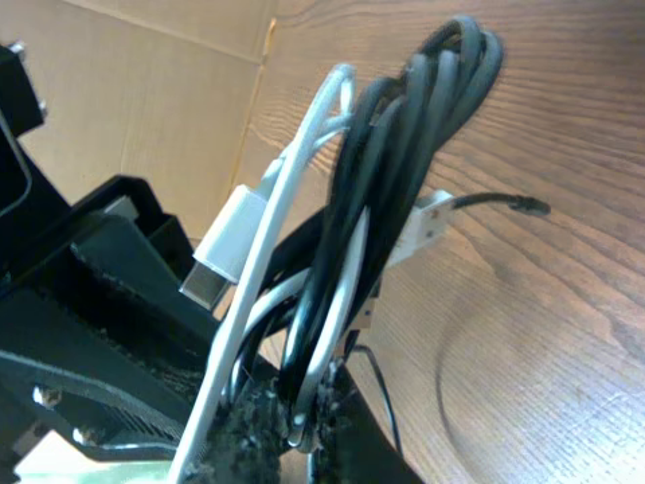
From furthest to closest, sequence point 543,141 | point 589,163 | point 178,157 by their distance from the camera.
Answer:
point 178,157 → point 543,141 → point 589,163

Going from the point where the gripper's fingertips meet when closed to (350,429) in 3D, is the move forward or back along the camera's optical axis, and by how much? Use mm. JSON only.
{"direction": "back", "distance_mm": 31}

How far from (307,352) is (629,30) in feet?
0.92

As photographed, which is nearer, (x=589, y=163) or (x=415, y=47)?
(x=589, y=163)

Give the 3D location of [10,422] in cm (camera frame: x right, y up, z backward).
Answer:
(-9.5, -5.5, -12.5)

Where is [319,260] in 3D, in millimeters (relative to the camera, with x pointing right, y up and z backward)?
(-1, -3, -83)

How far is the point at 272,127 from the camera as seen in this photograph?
743mm

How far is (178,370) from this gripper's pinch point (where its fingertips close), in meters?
0.03

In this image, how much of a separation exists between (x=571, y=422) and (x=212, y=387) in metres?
0.24

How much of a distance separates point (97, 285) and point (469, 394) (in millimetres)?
268

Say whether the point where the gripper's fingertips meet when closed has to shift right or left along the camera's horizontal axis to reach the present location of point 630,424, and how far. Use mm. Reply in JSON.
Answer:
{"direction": "right", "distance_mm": 158}

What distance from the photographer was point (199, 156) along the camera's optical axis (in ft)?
2.82

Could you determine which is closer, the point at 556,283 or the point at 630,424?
the point at 630,424

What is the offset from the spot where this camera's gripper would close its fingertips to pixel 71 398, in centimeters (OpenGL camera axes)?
(-6.2, -0.9, -2.1)

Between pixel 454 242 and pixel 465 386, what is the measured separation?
0.345 ft

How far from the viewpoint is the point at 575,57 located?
0.915 ft

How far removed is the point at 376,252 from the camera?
0.09 metres

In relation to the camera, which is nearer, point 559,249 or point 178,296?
point 178,296

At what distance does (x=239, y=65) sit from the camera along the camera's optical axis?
0.83m

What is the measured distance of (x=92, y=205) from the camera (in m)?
0.15

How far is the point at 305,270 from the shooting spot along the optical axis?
3.46 inches

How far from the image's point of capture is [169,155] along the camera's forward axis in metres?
0.84

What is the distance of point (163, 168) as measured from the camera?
2.760ft

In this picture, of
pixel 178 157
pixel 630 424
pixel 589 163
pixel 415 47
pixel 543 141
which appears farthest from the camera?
pixel 178 157

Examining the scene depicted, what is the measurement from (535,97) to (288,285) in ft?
0.92

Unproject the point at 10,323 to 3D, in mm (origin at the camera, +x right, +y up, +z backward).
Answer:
(-83, -22, -109)

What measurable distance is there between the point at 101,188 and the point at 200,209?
769mm
